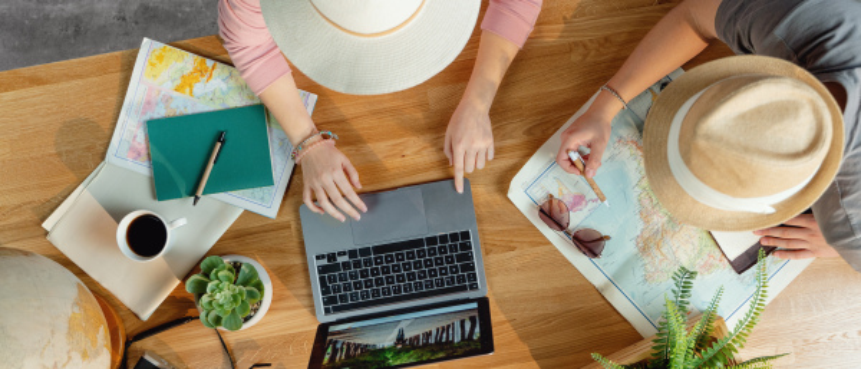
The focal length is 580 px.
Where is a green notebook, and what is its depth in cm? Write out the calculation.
Pixel: (197, 148)
Edges: (151, 158), (267, 144)
Span in the image = √((267 − 151)² + (158 − 144)²) = 117 px
Actual span ≈ 21.8 cm
Distance = focal length × actual span ÷ span in the image = 580 × 21.8 ÷ 117 = 108.1 cm
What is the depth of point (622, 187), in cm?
106.1
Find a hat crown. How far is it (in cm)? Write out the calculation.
Pixel: (755, 135)
Edges: (679, 147), (830, 124)
Span in the image = √((830 − 679)² + (147 − 124)²) = 153 px
Actual span ≈ 18.4 cm
Distance = focal length × actual span ÷ span in the image = 580 × 18.4 ÷ 153 = 69.8 cm
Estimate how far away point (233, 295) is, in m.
0.975
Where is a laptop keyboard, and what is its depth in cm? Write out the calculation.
Pixel: (396, 272)
Edges: (320, 285), (474, 259)
Span in the image = √((474 − 320)² + (285 − 259)²) = 156 px
Actual span ≈ 28.4 cm
Distance = focal length × actual span ÷ span in the image = 580 × 28.4 ÷ 156 = 105.6 cm
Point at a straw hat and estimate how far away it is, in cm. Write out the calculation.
Pixel: (742, 144)
Edges: (646, 167), (841, 119)
Span in the image = √((841 − 646)² + (167 − 119)²) = 201 px
Actual span ≈ 24.8 cm
Distance = focal length × actual span ÷ span in the image = 580 × 24.8 ÷ 201 = 71.6 cm
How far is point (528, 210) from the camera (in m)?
1.082
